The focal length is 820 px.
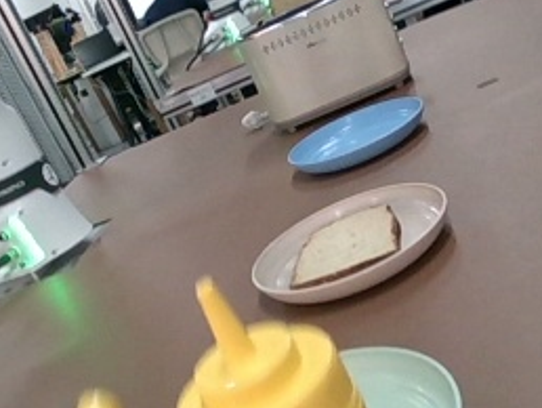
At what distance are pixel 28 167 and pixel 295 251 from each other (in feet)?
1.920

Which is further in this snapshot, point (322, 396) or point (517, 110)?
point (517, 110)

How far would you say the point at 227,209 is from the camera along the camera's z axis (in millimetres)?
1121

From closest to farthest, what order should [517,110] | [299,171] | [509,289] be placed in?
[509,289], [517,110], [299,171]

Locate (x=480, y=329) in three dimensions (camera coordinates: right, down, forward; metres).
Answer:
(0.147, 0.088, 0.565)

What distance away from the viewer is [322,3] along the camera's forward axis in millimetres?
1280

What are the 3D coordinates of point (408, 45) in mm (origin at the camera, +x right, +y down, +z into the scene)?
(277, -318, 1628)

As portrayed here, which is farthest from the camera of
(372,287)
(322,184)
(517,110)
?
(322,184)

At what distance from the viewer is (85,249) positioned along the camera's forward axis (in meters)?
1.259

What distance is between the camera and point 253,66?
1.337 m

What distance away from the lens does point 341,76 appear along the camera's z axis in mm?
1310

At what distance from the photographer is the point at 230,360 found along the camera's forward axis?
0.282 m

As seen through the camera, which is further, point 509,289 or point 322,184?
point 322,184

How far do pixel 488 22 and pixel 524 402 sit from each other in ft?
3.734

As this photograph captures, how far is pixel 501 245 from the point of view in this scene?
26.18 inches

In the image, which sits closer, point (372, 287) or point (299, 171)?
point (372, 287)

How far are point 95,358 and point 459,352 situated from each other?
0.419 meters

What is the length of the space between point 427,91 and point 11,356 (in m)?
0.700

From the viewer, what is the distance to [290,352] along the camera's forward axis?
0.913ft

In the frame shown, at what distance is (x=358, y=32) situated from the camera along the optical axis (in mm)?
1286

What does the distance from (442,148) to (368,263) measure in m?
0.299

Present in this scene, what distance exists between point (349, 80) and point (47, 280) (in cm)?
56.2

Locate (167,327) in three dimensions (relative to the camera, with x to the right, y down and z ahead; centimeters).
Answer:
(-10.4, 12.4, 82.1)
